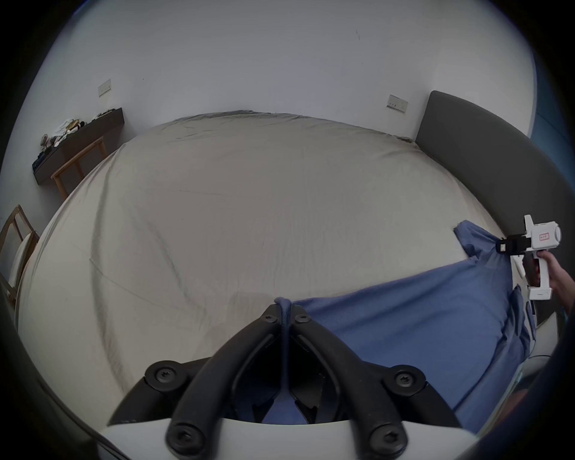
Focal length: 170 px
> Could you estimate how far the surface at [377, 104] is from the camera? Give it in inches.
32.9 inches.
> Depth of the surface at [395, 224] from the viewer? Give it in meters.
0.292 meters.
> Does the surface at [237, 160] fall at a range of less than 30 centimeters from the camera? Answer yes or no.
No.
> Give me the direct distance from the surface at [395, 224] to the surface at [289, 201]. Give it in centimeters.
21.3 centimeters.
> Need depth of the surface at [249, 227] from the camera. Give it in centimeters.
25.2 centimeters.
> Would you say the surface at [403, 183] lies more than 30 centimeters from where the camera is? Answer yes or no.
Yes.
